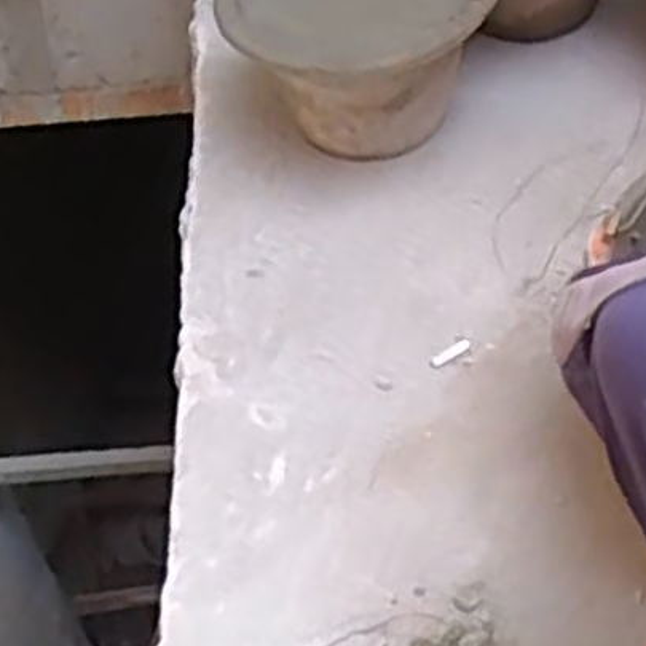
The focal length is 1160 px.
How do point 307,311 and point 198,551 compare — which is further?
point 307,311

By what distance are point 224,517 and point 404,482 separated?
0.467ft

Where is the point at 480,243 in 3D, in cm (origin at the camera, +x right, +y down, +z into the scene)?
(14.4, -7.3, 104.6)

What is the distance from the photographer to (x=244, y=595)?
87.3cm

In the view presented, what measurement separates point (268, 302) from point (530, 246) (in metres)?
0.240

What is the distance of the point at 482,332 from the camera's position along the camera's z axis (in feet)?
3.224

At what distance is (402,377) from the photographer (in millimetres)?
968

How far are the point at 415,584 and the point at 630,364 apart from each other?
0.441 metres

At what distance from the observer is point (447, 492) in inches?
35.32

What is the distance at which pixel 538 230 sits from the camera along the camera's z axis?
3.413ft

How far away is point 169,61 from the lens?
5.851 feet

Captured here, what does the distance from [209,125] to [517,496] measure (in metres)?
0.541

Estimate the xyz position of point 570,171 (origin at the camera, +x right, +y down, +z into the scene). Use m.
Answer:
(0.235, -0.144, 1.085)

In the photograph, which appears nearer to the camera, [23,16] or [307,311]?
[307,311]

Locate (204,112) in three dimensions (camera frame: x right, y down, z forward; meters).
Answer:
(-0.124, -0.222, 1.226)

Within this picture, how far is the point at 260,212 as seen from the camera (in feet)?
3.644

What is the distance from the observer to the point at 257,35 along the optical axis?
3.380 feet

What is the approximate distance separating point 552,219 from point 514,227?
36 mm

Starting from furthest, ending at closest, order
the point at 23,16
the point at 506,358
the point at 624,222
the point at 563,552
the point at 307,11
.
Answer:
the point at 23,16 > the point at 307,11 > the point at 506,358 > the point at 563,552 > the point at 624,222

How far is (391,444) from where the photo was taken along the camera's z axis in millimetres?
930

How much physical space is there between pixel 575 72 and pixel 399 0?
226mm

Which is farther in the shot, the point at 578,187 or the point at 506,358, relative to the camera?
the point at 578,187

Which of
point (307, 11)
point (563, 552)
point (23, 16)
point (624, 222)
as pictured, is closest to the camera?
point (624, 222)
